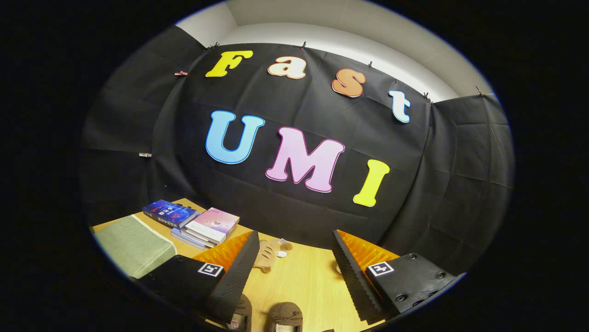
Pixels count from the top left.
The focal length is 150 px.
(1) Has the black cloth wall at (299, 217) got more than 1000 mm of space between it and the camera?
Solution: No
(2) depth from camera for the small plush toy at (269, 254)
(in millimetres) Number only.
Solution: 478
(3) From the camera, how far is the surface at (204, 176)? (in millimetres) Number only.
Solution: 747
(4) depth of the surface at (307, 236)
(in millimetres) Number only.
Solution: 782
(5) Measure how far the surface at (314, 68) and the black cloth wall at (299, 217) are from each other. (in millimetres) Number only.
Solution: 1001
